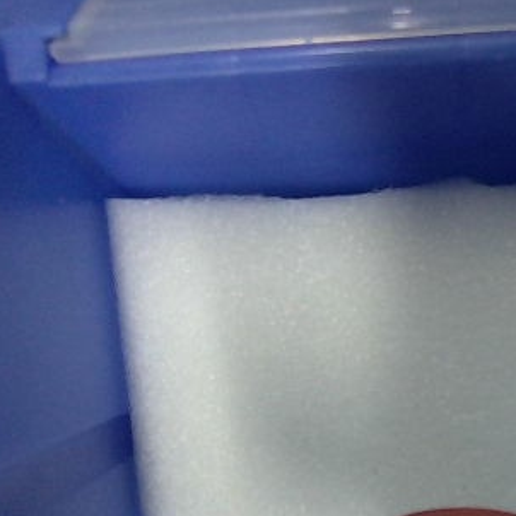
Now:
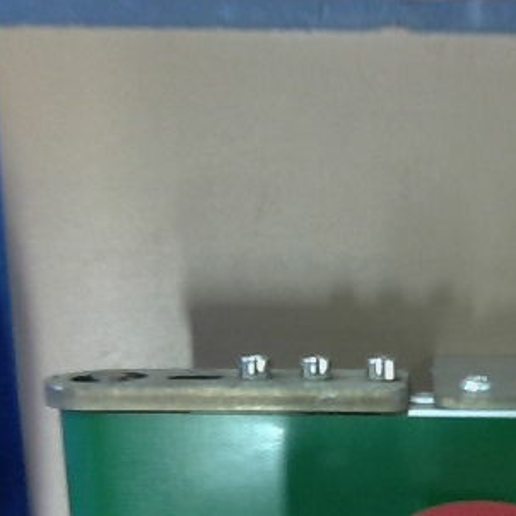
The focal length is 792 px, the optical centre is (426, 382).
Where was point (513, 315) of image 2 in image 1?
out of view
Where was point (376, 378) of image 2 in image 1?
out of view
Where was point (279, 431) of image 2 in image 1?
out of view
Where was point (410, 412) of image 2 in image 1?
out of view
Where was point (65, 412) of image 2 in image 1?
out of view
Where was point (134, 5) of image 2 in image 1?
out of view
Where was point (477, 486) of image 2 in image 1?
out of view
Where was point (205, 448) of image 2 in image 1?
out of view
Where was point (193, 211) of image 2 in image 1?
out of view
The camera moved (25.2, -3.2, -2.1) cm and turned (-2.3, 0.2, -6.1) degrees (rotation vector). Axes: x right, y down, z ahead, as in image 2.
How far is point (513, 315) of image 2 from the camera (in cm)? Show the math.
Same point in image 1: out of view, so can't triangulate
Estimated depth ≈ 23.8 cm
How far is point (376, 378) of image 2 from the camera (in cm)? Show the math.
Same point in image 1: out of view, so can't triangulate
Estimated depth ≈ 17.7 cm
